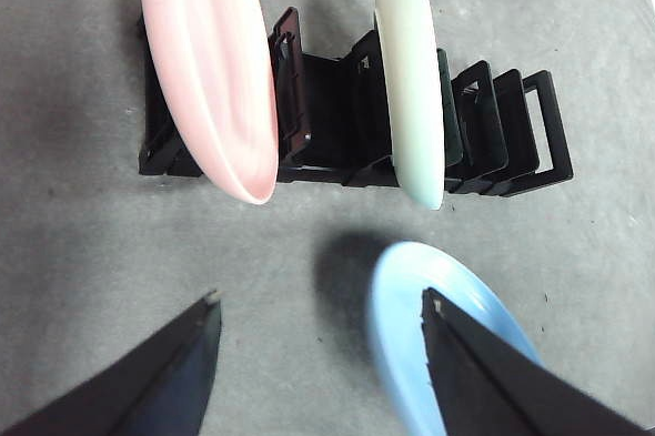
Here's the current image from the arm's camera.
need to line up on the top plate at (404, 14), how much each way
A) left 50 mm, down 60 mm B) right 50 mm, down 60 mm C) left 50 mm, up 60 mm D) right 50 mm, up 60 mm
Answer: D) right 50 mm, up 60 mm
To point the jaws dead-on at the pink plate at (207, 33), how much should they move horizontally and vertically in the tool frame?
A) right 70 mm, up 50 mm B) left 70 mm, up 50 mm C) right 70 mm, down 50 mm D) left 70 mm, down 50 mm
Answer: B) left 70 mm, up 50 mm
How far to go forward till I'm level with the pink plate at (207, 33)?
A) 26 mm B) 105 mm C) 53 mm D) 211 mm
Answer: D) 211 mm
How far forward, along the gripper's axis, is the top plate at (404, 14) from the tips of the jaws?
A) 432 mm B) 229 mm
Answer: B) 229 mm
